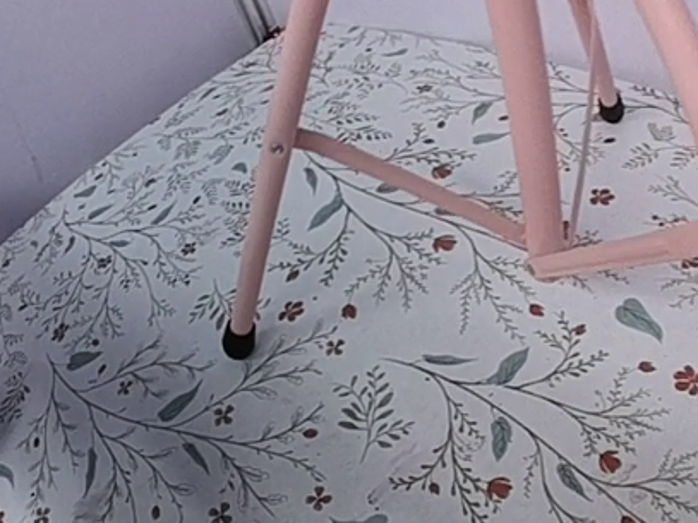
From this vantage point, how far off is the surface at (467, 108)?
46.7 cm
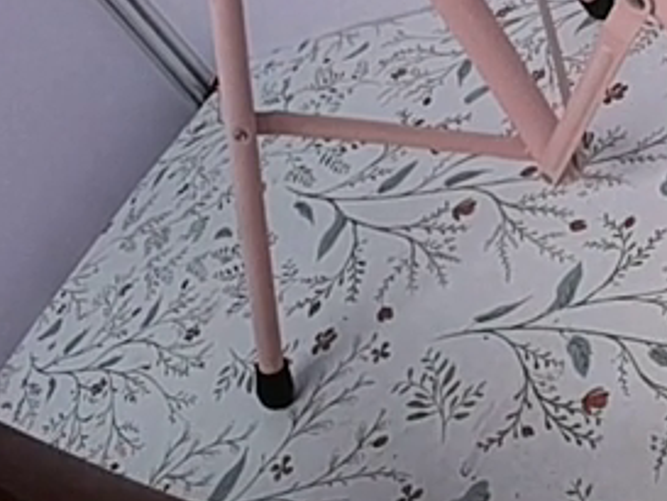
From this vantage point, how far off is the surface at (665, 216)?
35.7 cm
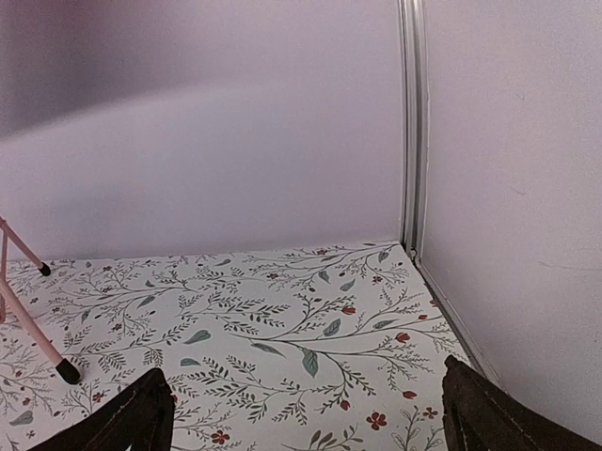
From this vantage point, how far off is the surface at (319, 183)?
49.5 cm
